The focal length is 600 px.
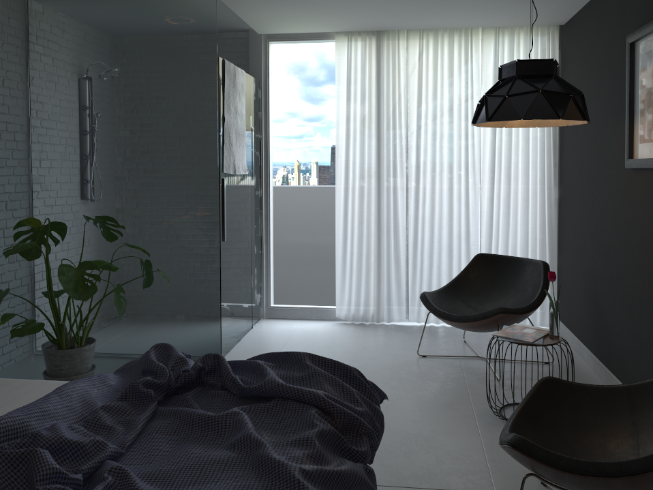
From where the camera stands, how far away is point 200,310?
4257mm

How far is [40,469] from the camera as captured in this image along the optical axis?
1.54m

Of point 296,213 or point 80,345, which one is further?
point 296,213

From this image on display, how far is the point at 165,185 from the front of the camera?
4.18 meters

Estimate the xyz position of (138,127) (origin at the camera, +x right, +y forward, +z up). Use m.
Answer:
(-1.31, 4.15, 0.82)

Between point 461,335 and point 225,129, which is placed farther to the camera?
point 461,335

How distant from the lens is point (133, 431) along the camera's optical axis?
1911 mm

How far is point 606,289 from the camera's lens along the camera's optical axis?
148 inches

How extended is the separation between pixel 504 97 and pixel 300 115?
8.56ft

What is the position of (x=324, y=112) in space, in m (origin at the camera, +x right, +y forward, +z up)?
(-0.02, 5.21, 1.16)

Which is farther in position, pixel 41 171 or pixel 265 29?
pixel 265 29

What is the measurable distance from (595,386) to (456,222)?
8.80ft

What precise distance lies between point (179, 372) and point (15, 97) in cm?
289

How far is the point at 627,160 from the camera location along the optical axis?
3246 mm

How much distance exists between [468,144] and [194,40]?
2.35 meters

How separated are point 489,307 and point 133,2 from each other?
3.30 meters

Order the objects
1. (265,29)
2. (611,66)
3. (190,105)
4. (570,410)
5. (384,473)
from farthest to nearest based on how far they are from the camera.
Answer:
(265,29)
(190,105)
(611,66)
(384,473)
(570,410)

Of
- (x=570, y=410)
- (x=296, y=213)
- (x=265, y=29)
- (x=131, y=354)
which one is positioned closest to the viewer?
(x=570, y=410)

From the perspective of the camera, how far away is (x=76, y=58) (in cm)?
416

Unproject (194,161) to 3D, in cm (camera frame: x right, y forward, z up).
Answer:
(-91, 413, 57)

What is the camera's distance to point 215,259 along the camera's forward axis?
4199 millimetres

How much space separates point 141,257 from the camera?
14.0 feet

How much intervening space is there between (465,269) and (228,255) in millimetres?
1779
